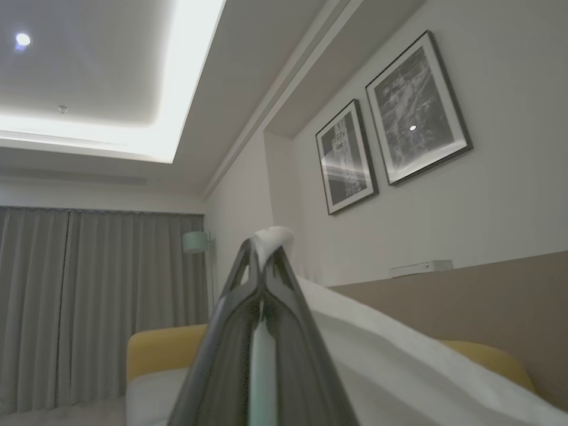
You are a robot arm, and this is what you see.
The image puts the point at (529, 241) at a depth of one hundred four centimetres.
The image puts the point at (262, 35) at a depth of one hundred eighty-four centimetres.
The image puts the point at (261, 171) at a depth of two hundred thirty-five centimetres.
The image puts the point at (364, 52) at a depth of one hundred seventy-six centimetres.
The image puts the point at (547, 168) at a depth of one hundred one centimetres.
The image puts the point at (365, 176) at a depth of one hundred seventy-one centimetres.
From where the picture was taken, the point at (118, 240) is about three hundred thirty centimetres away.
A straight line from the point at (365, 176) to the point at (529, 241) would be eighty-three centimetres long.
